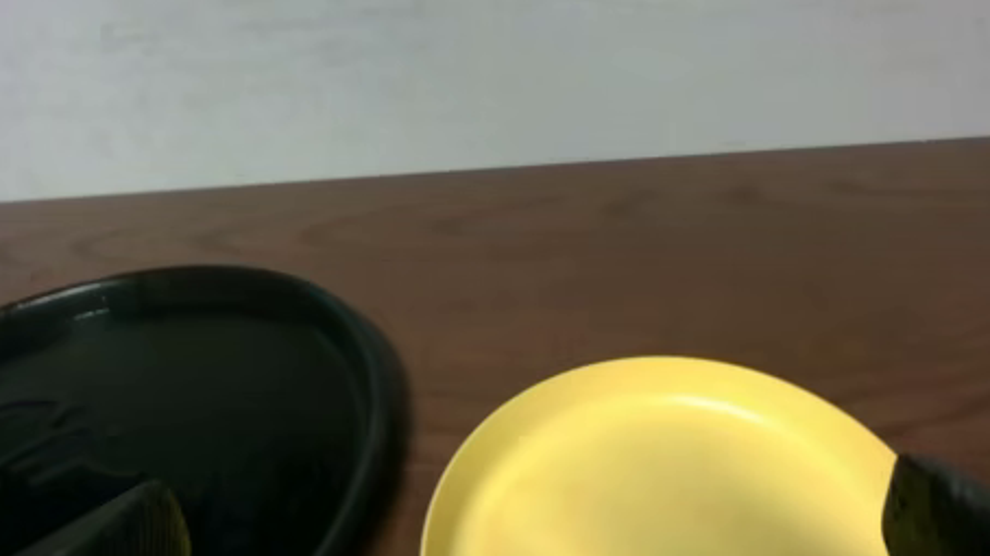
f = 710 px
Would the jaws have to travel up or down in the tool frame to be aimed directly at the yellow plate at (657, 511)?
Down.
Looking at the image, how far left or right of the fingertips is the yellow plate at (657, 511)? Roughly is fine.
58 mm right.
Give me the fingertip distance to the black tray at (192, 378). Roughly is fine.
Around 362 mm.
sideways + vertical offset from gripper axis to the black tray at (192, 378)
186 mm left, 155 mm down.
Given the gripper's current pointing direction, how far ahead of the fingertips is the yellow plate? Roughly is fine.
Around 148 mm.
